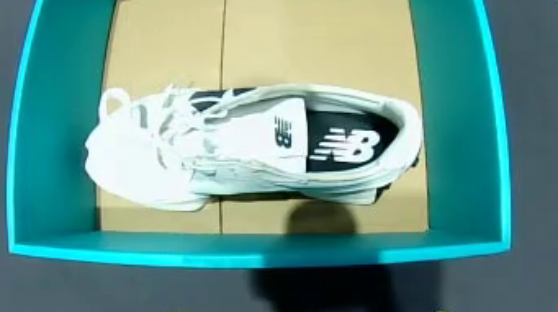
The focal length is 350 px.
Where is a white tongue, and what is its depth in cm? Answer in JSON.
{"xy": [264, 131], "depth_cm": 24.0}
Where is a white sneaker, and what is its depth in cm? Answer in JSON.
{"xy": [174, 147], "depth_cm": 23.6}
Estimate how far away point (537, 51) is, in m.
0.37
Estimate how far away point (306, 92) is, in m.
0.25
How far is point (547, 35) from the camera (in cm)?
37.2
